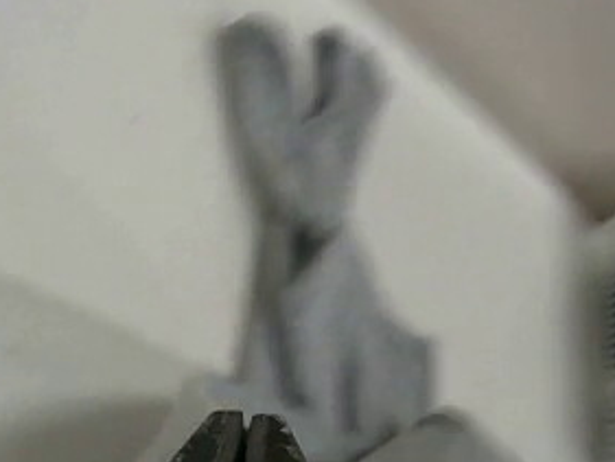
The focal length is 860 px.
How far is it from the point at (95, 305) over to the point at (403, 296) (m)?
Roughly 0.283 metres.
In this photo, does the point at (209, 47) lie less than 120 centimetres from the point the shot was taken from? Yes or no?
Yes.
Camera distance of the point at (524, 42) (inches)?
Roughly 27.8 inches.
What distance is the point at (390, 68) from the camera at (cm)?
Roughly 73.1 centimetres.
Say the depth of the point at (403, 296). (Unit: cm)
Roughly 65.7 centimetres.
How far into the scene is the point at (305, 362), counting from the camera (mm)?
Roughly 513 millimetres.
